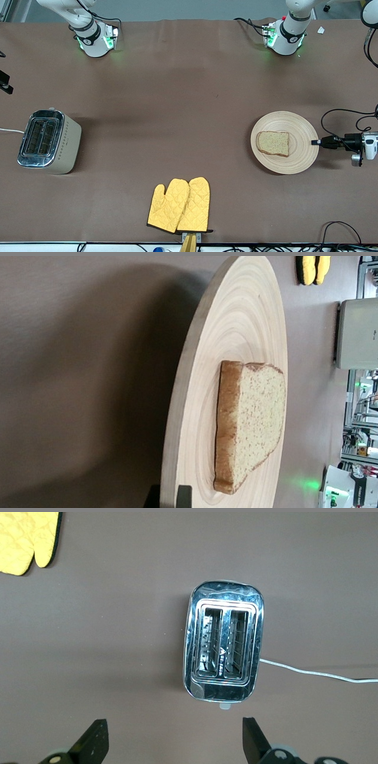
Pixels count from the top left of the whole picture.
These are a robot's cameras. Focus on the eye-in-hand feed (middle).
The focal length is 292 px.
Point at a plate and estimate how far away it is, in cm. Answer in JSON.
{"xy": [238, 318], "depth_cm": 24.6}
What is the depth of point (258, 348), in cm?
30.1
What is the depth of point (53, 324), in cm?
14.8
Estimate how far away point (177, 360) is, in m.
0.242
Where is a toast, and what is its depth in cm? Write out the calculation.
Location: (253, 424)
Edge pixels: (246, 479), (254, 362)
Size in the image = sqrt((254 - 246)**2 + (479 - 362)**2) = 117 px
Physical size ~ 10.9 cm
Distance from the camera = focal length * physical size / size in the image = 292 * 10.9 / 117 = 27.2 cm
